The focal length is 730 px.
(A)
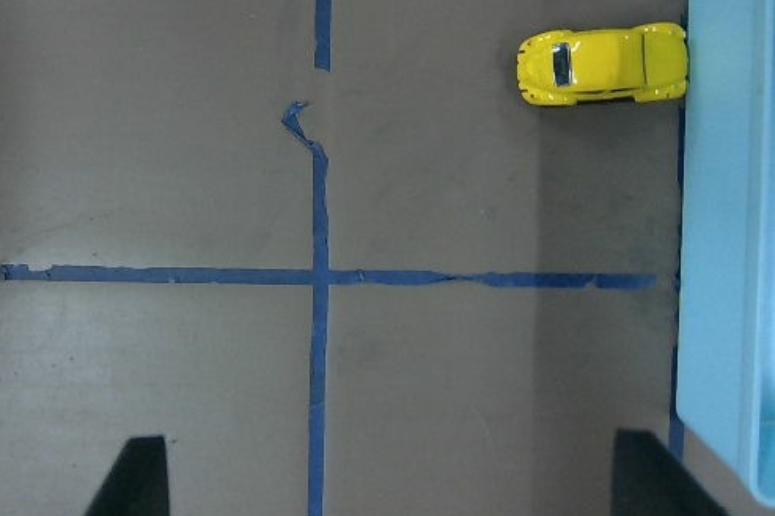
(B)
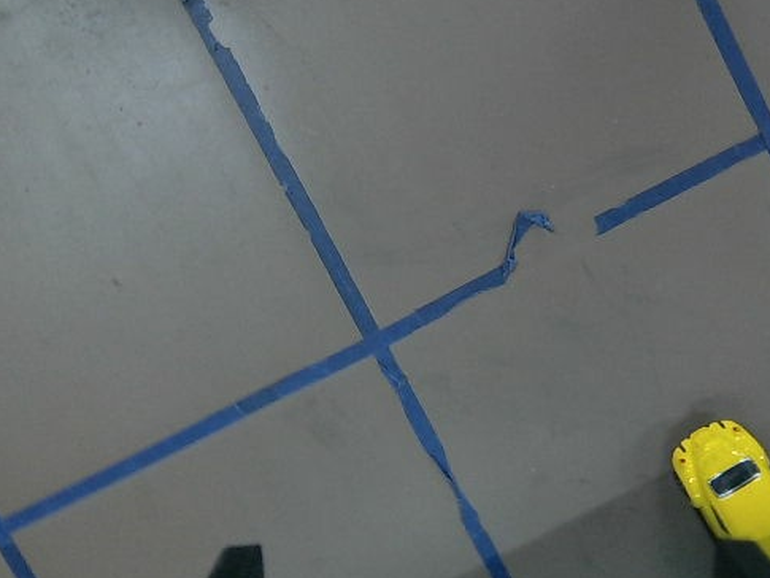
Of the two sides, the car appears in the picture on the right.
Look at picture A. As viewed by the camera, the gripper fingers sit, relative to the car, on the left.
